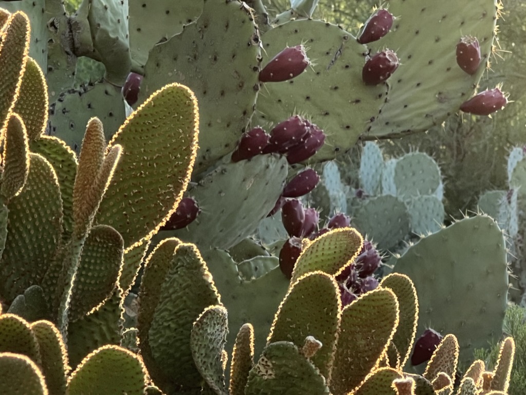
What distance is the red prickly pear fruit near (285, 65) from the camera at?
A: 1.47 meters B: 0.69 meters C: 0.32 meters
A: 1.47 meters
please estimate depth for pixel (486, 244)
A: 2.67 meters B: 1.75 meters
B: 1.75 meters
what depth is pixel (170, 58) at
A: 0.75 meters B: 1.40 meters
B: 1.40 meters
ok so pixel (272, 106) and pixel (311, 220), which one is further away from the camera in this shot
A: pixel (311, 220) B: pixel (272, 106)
B: pixel (272, 106)
